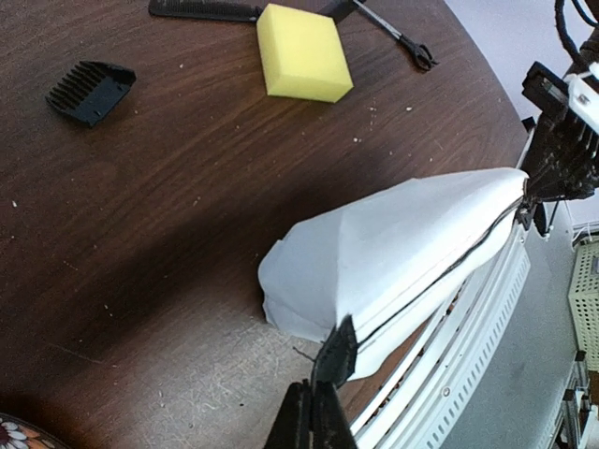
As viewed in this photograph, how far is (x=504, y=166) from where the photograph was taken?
43.6 cm

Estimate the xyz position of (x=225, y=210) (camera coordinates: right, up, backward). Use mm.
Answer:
(-58, 16, -214)

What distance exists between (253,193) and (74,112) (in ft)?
0.47

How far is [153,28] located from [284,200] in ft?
0.62

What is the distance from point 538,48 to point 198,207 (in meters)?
0.69

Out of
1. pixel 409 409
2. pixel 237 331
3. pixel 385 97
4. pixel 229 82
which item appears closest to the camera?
pixel 237 331

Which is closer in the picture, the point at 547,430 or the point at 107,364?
the point at 107,364

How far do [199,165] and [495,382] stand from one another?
0.43 metres

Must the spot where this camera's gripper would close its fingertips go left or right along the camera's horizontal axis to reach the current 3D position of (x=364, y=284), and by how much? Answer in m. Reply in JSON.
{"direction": "right", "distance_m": 0.021}

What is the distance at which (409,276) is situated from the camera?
129mm

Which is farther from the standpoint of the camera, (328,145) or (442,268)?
(328,145)

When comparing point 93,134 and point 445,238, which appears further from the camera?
point 93,134

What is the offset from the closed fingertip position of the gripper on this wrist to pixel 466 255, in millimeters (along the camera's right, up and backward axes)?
(86, 41, -65)

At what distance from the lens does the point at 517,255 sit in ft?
1.32

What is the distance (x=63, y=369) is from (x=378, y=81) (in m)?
0.38

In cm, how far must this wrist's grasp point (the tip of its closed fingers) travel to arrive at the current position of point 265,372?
12.7

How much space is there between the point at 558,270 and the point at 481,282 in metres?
0.33

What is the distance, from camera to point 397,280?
12.6 cm

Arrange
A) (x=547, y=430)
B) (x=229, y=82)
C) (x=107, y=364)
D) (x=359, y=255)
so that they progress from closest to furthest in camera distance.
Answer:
(x=359, y=255) < (x=107, y=364) < (x=229, y=82) < (x=547, y=430)

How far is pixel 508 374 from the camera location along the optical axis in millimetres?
355

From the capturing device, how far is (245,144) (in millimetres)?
229

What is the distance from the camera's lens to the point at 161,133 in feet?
0.65

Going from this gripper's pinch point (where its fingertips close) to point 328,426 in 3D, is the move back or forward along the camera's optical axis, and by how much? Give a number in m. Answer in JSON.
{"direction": "back", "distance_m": 0.027}

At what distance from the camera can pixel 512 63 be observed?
505mm

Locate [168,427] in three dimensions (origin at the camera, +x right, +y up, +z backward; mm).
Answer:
(-93, -129, -169)

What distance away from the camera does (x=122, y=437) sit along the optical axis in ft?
0.50

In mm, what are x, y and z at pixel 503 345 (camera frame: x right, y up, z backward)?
(264, -152, -353)
